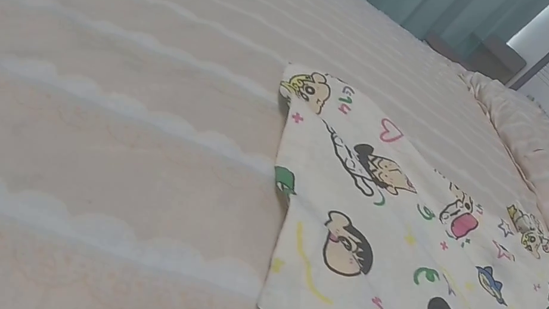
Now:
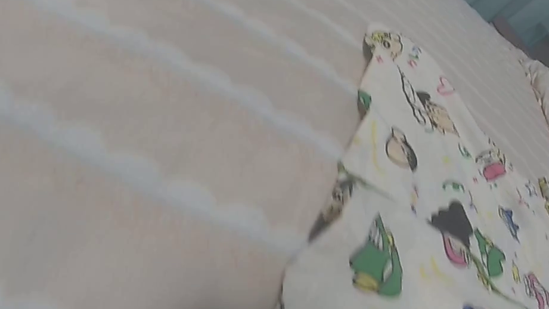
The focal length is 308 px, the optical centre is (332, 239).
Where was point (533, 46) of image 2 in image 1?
[470, 58]
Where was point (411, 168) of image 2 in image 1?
[365, 271]
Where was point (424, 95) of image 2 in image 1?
[365, 148]
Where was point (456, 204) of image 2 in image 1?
[436, 301]
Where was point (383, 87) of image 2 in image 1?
[309, 157]
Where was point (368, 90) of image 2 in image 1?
[288, 165]
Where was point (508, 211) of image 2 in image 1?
[486, 269]
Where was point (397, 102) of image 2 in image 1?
[332, 174]
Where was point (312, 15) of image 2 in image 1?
[205, 70]
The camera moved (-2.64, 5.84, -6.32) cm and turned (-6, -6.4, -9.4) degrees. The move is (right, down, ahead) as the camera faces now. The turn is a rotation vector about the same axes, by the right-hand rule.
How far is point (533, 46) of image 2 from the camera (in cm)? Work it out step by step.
Same point in image 1: (470, 58)
Lens distortion: too large to triangulate
Depth by eye ~ 126.8 cm
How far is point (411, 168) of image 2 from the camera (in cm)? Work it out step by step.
Same point in image 1: (365, 271)
Lens distortion: small
With the camera's turn undone = (365, 271) rotated by (6, 6.4, 9.4) degrees = (397, 247)
Shift in y = 247 - 168 = 79 px
Pixels from centre = 247 - 239 = 8 px
Depth = (focal length * move down - pixels from centre * move ahead) / shift = (308 * 5.84 - 8 * (-6.32)) / 79 = (1798.72 - (-50.56)) / 79 = 1849.28 / 79 = 23.4 cm
